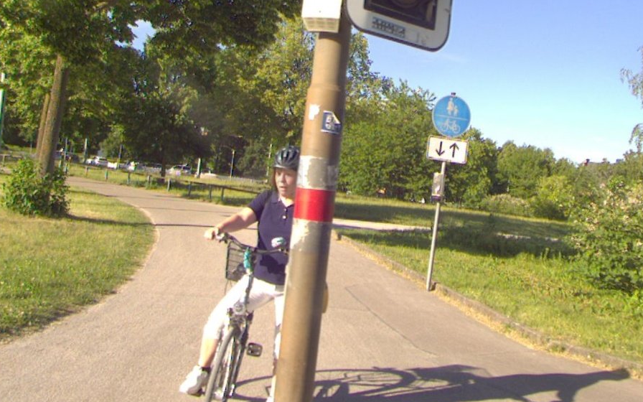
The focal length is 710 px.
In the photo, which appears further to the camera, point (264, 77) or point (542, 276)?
point (264, 77)

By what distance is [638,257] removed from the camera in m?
12.5

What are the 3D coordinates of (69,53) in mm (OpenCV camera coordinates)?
(-4541, -2566, 12955)

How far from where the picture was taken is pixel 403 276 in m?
11.7

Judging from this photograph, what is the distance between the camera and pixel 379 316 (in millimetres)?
8256

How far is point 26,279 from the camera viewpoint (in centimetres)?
775

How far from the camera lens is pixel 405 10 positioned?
3231 millimetres

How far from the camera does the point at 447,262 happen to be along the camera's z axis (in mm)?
14050

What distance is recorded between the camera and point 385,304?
9142mm

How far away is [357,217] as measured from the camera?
27639 mm

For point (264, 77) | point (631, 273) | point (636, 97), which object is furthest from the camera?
point (636, 97)

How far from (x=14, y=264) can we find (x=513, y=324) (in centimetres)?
601

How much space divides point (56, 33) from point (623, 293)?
1124cm

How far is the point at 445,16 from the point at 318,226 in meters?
1.18

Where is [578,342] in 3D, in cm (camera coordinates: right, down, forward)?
(279, 147, 758)

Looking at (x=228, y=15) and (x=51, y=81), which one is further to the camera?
(x=51, y=81)

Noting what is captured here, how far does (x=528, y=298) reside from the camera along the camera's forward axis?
1040cm

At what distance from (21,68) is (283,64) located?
9892 mm

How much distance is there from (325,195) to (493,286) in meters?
8.42

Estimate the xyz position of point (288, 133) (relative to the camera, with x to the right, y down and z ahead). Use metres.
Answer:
(-1.26, -2.53, 27.81)

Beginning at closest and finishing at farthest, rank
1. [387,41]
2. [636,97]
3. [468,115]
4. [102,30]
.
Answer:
[387,41]
[468,115]
[102,30]
[636,97]

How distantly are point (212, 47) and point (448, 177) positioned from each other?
146 feet

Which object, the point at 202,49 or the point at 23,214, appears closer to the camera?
the point at 23,214
